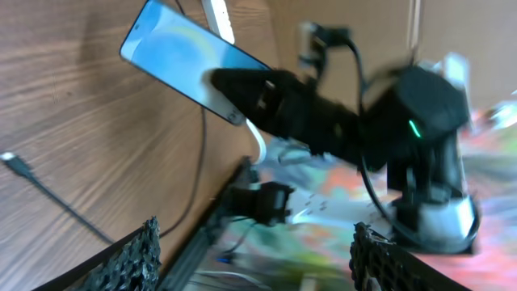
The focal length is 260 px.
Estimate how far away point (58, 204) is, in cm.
29.9
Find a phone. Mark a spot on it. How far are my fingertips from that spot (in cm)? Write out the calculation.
Where the fingertips would meet: pixel (256, 238), depth ≈ 9.5 cm
Phone: pixel (176, 51), depth ≈ 28.0 cm
Forward = object depth - fingertip depth = 28.0 - 9.5 = 18.5 cm
Right of the fingertips ≈ -8.8 cm
Down from the fingertips ≈ -13.5 cm
Straight-line distance = √(forward² + right² + down²) = √(18.5² + (-8.8)² + (-13.5)²) = 24.5 cm
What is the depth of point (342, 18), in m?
0.837
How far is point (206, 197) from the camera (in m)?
0.563
